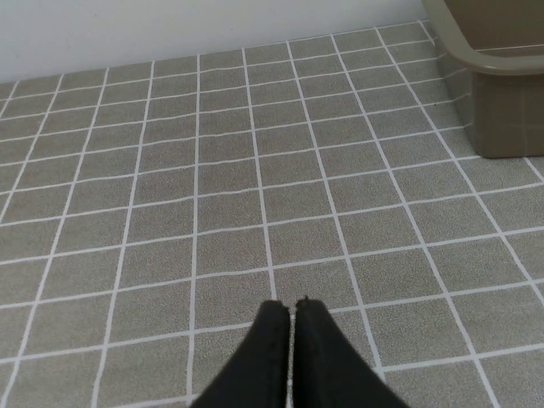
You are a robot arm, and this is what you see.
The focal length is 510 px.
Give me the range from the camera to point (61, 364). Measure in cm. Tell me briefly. The camera is separated from point (61, 364) by 27.5 cm.
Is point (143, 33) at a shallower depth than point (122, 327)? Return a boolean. False
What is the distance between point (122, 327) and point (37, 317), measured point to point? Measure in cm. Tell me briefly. The estimated distance from point (37, 317) to point (122, 327) is 5.3 cm.
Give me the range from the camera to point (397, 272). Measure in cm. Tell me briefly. Point (397, 272) lies at roughly 30.6 cm from the camera.
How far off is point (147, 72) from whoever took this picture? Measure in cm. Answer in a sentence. Seen from the camera, point (147, 72) lies at a depth of 52.6 cm.
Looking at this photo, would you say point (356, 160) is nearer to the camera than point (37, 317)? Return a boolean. False
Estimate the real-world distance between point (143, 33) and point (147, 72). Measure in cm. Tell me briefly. The straight-line distance between point (143, 33) and point (147, 72) is 4.8 cm.
